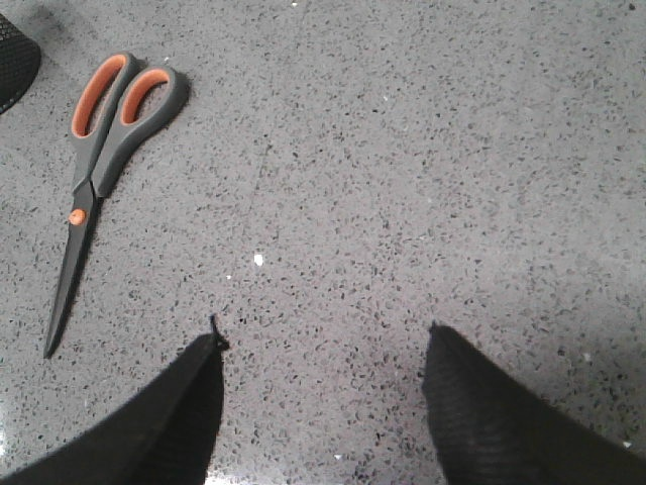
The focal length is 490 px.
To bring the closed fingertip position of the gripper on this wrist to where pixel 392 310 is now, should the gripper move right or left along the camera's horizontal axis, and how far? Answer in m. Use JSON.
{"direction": "right", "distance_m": 0.029}

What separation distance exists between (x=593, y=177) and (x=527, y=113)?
45mm

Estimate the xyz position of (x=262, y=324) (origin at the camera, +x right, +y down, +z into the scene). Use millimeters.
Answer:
(-31, 45, 239)

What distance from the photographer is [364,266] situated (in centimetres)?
23.6

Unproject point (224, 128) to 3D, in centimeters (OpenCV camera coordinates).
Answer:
(-6.2, -6.3, 30.0)

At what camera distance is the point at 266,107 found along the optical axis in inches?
11.69

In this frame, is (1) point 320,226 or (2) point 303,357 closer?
(2) point 303,357

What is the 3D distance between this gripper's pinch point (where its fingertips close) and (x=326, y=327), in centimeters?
11.3

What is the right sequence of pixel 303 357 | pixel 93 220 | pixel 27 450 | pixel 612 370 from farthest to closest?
pixel 93 220 → pixel 27 450 → pixel 303 357 → pixel 612 370

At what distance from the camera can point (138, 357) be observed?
0.25 metres

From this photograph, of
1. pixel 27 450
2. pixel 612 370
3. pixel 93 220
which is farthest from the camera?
pixel 93 220

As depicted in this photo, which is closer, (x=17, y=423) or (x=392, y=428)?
(x=392, y=428)

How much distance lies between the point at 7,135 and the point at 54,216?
0.10 meters

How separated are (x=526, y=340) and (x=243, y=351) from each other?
126 mm

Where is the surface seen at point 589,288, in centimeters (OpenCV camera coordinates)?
(10.7, 2.3, 20.2)

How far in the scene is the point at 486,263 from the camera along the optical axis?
0.22m

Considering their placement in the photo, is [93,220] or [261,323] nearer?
[261,323]

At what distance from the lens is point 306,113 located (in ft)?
0.94

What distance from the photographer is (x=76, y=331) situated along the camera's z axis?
0.27m

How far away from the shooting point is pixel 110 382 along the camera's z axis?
252 mm

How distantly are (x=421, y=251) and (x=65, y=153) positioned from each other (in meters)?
0.25

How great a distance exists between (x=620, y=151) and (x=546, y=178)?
0.03 m

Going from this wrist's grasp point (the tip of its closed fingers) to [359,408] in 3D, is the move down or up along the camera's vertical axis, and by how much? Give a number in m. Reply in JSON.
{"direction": "down", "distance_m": 0.043}

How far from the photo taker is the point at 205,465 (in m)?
0.10

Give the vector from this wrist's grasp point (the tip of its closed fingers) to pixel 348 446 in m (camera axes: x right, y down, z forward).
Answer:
(0.008, 0.057, 0.089)

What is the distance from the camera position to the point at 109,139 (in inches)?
12.24

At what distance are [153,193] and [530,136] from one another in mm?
210
